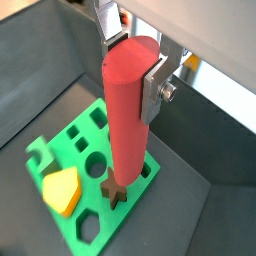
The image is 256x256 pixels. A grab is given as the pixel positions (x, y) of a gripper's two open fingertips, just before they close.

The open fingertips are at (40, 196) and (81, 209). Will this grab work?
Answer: Yes

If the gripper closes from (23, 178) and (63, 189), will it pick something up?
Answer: No

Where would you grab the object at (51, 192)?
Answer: [[50, 216], [84, 172]]

